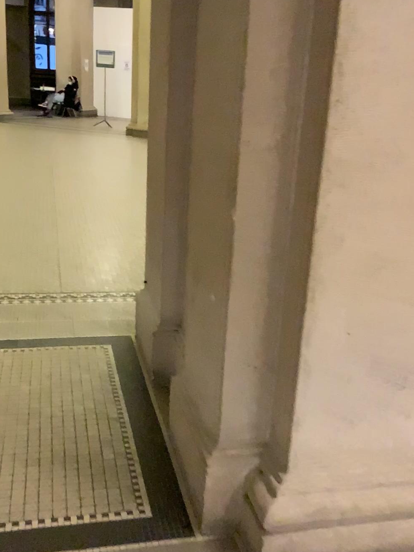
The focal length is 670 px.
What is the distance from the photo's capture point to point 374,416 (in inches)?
76.7

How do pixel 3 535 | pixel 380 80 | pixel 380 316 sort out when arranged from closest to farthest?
pixel 380 80, pixel 380 316, pixel 3 535

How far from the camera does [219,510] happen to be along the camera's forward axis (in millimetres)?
2086

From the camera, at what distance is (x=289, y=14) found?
68.0 inches

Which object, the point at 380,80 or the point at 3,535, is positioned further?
the point at 3,535

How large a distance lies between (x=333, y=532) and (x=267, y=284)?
0.76m

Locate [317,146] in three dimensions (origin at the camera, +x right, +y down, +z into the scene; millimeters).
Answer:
(281, -328, 1704)

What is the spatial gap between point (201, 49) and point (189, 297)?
82 cm

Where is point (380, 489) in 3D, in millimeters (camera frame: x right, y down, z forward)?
(519, 637, 1966)

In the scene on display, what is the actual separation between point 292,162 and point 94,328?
2136mm

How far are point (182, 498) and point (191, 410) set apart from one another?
0.30 metres

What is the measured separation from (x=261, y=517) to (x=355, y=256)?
0.82 meters

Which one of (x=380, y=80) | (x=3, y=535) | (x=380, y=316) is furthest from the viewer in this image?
(x=3, y=535)

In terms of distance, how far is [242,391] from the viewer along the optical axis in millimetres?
2011

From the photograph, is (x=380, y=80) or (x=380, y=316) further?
(x=380, y=316)

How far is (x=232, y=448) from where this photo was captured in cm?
205

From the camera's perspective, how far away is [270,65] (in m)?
1.75

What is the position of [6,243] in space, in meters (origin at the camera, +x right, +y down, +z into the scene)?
(-1.48, -0.23, 4.97)

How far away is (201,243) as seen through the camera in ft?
7.22

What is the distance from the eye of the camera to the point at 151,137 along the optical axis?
317 centimetres

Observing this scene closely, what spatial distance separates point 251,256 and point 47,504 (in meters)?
1.07

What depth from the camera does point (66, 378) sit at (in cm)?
309

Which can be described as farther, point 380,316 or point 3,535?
point 3,535
